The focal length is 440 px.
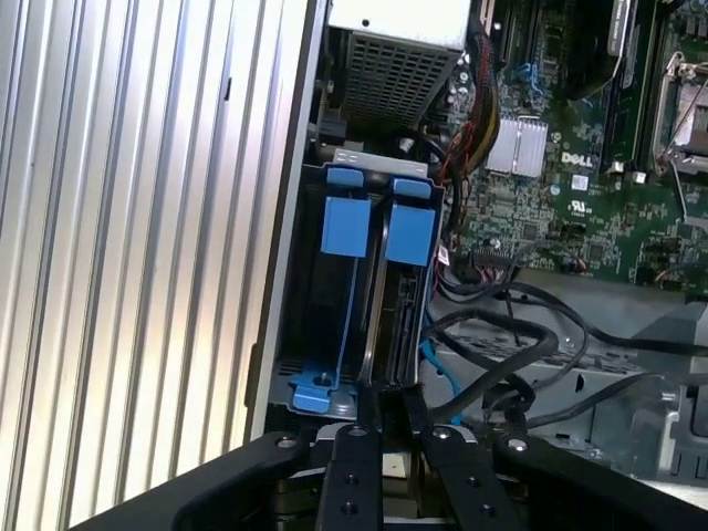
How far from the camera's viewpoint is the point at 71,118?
334 mm

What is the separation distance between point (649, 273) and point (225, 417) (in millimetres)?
364

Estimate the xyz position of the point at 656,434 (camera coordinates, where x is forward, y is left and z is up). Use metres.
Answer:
(0.218, -0.153, -0.082)

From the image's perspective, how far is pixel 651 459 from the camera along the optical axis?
21.9 cm

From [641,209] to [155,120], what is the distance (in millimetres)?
401

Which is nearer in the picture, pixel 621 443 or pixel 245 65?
pixel 621 443

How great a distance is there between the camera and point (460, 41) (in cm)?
19.5

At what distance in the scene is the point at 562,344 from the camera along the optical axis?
1.207 feet

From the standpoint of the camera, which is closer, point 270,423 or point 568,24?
point 270,423

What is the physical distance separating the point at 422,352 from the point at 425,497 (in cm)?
15.1

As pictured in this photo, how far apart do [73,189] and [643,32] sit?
45.4 centimetres

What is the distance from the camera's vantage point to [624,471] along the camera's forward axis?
0.773ft

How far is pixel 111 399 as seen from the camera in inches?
13.29

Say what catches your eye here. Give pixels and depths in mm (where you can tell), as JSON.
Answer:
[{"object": "disk", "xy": [406, 321], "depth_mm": 212}, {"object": "blue wire", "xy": [429, 352]}]

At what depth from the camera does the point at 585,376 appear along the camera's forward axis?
27.4 cm

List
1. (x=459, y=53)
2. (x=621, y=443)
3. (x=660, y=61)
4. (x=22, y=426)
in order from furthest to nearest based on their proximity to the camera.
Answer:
1. (x=660, y=61)
2. (x=22, y=426)
3. (x=621, y=443)
4. (x=459, y=53)

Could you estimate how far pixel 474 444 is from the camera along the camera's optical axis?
0.343 feet

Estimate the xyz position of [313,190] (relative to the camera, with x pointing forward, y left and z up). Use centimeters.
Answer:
(21.4, 1.9, 3.9)
